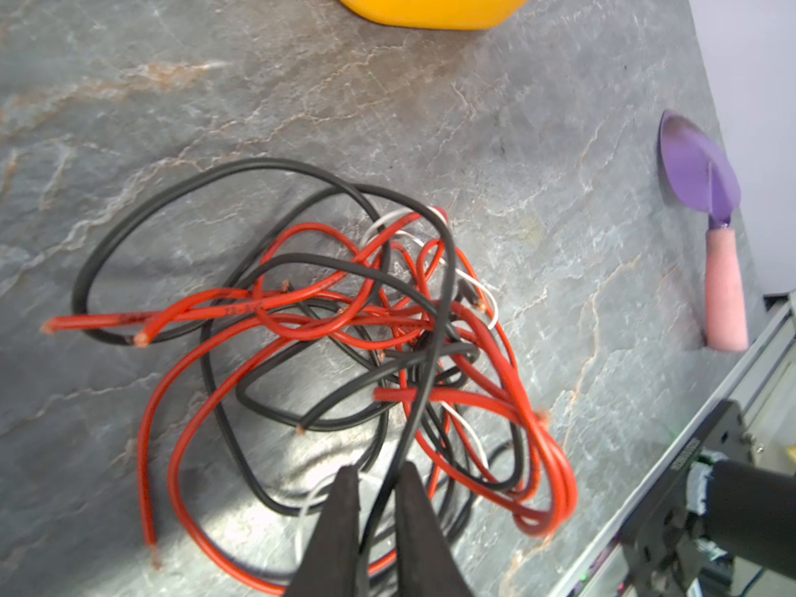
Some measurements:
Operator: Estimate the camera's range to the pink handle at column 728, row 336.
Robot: It's about 29.0 centimetres away.
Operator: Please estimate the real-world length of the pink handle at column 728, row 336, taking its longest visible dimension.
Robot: Roughly 9.9 centimetres at its longest.
